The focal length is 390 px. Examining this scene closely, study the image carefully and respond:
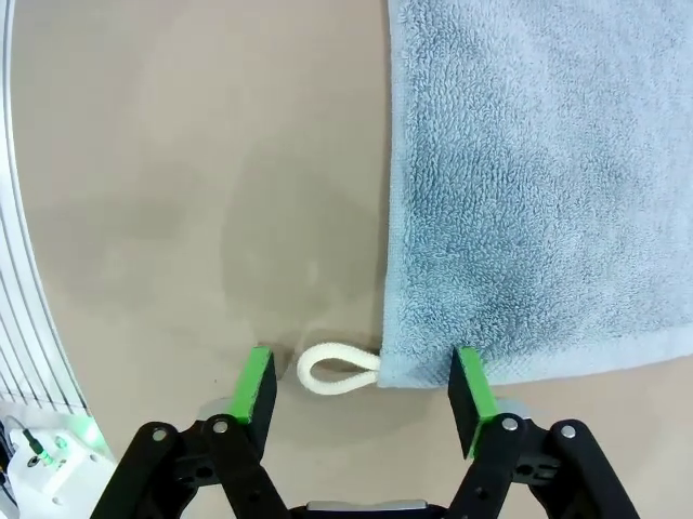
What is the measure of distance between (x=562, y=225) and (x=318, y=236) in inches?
3.48

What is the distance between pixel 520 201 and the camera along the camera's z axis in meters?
0.125

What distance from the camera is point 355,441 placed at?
164 mm

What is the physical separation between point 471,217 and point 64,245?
16.1 cm

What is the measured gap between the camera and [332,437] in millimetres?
164

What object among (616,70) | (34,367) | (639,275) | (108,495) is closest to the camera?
(108,495)

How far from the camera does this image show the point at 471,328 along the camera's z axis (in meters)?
0.143

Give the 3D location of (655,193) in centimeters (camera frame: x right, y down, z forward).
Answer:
(12.4, -3.1, 12.1)

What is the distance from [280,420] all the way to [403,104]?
0.134 m

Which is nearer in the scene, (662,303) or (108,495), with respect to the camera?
(108,495)

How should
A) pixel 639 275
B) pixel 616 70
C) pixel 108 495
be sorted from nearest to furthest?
pixel 108 495
pixel 616 70
pixel 639 275

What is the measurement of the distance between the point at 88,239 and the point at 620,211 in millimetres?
210

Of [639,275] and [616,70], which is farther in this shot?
[639,275]

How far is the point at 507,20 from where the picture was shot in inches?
4.08

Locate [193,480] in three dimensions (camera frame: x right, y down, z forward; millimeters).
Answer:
(-44, 60, 94)

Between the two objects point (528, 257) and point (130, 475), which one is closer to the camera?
point (130, 475)

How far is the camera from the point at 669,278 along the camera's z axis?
5.26 inches

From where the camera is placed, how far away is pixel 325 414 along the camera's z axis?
15.9cm

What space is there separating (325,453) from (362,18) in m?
0.176

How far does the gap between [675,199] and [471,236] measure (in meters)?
0.097

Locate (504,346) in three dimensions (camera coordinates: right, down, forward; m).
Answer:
(0.062, 0.031, 0.146)

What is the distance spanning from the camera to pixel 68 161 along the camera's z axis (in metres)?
0.122

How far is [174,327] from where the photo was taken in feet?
0.477
